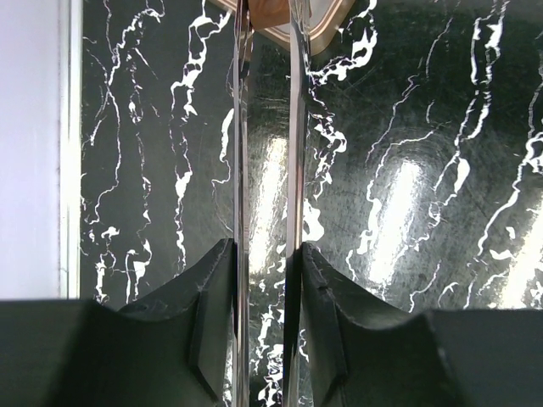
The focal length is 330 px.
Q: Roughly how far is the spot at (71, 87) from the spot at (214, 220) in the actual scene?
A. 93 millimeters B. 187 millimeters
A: B.
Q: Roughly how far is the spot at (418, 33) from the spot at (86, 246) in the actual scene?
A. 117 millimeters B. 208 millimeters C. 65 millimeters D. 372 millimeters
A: D.
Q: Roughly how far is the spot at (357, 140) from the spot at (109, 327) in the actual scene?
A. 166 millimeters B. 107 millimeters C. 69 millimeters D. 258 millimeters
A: D.
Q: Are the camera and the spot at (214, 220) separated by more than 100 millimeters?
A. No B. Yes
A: B.
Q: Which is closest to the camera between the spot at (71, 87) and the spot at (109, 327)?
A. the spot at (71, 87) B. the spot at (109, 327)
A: B.
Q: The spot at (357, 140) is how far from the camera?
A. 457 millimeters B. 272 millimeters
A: B.
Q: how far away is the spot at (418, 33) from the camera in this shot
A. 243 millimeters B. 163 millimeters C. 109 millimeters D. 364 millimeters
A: A.
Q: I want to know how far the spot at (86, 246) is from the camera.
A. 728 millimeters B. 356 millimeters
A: B.
